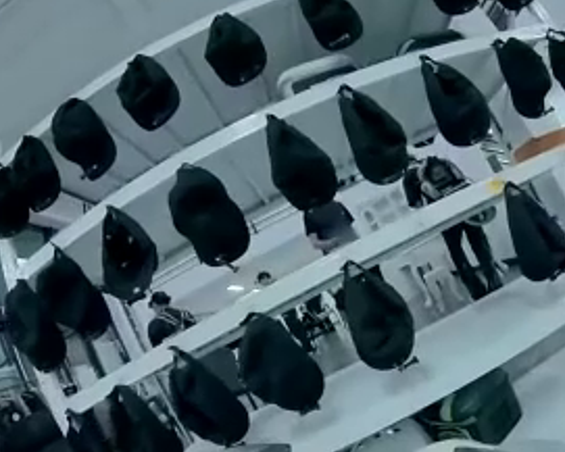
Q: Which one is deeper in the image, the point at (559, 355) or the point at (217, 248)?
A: the point at (559, 355)
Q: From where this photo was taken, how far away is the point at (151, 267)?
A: 775 mm
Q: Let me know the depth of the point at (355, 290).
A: 672 mm
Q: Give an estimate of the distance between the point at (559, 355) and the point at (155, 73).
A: 1911 mm
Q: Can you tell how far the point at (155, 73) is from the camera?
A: 882 mm
